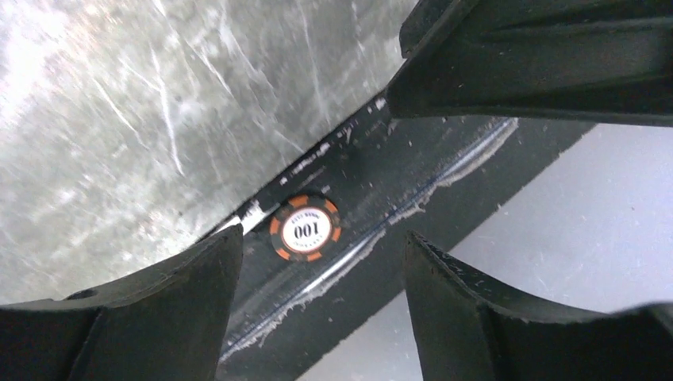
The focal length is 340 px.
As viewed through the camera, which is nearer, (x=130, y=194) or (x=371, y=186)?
(x=130, y=194)

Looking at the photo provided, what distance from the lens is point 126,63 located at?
0.436ft

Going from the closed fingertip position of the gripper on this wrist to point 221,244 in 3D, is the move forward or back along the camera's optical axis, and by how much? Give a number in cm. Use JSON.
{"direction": "back", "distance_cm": 3.1}

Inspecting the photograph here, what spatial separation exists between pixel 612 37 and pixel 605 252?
0.30 meters

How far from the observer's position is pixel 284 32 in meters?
0.15

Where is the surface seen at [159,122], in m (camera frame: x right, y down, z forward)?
(-0.075, -0.030, 0.145)

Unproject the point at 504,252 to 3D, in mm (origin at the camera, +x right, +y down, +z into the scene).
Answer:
(125, 44, 253)

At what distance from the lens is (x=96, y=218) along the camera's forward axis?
0.15 m

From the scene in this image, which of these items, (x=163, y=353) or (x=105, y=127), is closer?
(x=163, y=353)

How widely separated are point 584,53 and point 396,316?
19.7 centimetres

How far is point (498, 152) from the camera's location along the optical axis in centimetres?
21.1

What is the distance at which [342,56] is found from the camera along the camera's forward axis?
16.1cm

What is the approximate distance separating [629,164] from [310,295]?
0.869 feet

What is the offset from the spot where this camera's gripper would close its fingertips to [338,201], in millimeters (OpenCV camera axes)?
(8, -13, 41)

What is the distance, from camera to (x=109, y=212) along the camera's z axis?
0.15 metres

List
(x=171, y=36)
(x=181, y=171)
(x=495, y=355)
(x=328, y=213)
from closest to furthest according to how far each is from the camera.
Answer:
(x=495, y=355) < (x=171, y=36) < (x=181, y=171) < (x=328, y=213)

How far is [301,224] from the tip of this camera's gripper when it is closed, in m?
0.04

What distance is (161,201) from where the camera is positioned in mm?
159

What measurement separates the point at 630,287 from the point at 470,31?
39.0 centimetres

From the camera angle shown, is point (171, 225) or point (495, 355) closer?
point (495, 355)

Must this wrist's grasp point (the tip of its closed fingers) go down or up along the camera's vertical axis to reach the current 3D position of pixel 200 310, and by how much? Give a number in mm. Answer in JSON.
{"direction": "down", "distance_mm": 17}

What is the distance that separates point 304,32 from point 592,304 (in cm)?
36.5

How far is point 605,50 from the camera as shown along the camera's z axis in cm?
8.4

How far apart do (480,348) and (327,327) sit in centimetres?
16.6

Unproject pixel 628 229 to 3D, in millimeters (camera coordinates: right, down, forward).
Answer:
(261, 33, 301)

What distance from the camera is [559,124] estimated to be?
0.22 m

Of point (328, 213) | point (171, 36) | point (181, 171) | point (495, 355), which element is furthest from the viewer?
point (328, 213)
